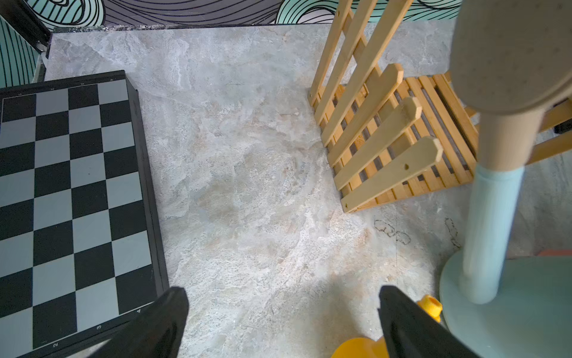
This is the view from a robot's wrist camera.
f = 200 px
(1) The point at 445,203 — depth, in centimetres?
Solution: Approx. 33.1 centimetres.
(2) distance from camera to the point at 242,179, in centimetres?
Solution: Approx. 30.1 centimetres.
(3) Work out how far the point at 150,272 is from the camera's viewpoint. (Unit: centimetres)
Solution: Approx. 21.5 centimetres.
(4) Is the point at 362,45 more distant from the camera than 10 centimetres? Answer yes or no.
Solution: Yes.
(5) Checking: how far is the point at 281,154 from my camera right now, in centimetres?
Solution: Approx. 32.3 centimetres.
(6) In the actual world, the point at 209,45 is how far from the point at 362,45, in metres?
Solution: Approx. 0.300 metres.
